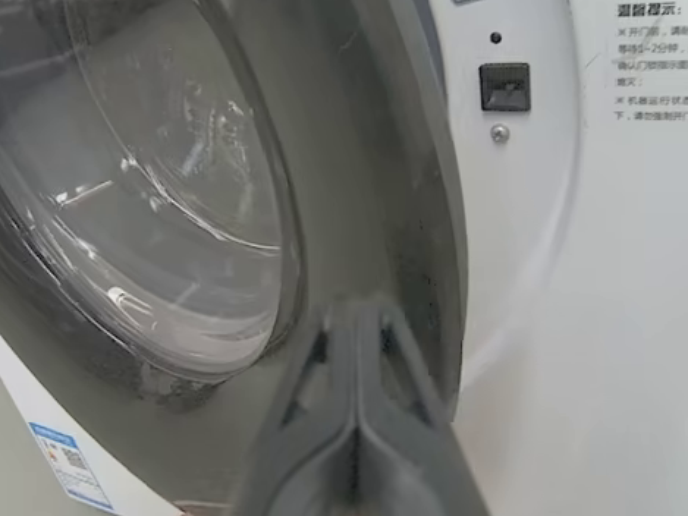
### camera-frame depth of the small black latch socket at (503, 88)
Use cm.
33.7 centimetres.

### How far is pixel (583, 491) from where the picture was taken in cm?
42.2 centimetres.

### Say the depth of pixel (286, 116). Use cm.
21.9 centimetres.

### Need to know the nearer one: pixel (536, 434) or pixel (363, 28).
Pixel (363, 28).

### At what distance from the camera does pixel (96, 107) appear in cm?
48.2 centimetres.

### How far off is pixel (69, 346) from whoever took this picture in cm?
52.0 centimetres.

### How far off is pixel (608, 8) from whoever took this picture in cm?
28.1 centimetres.

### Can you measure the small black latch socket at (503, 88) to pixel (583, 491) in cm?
24.2 centimetres.

